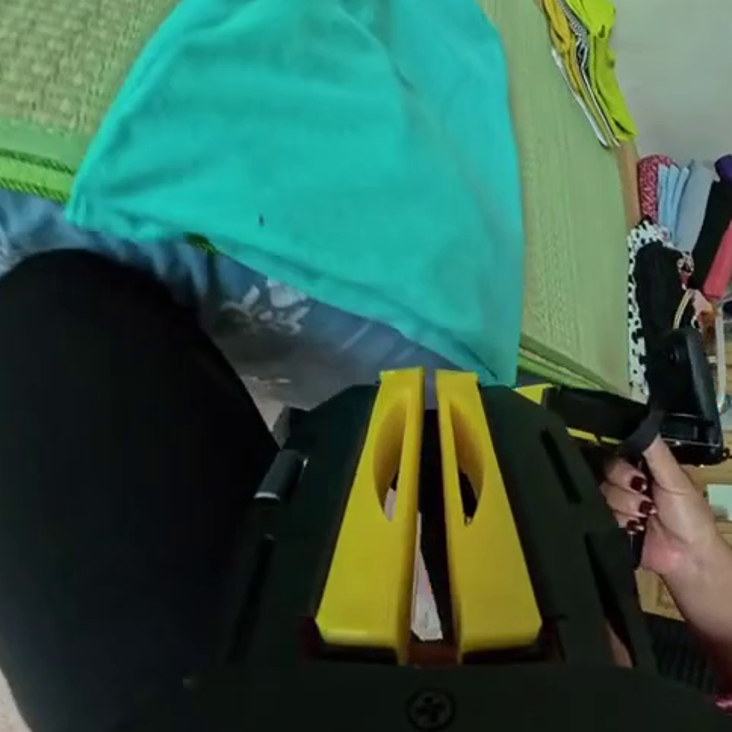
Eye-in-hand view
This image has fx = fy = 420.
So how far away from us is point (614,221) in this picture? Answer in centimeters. 76.7
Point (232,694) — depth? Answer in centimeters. 4.8
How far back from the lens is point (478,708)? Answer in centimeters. 4.3
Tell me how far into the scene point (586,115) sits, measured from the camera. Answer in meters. 0.695
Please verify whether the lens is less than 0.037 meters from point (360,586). No
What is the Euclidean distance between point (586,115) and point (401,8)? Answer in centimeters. 63.2
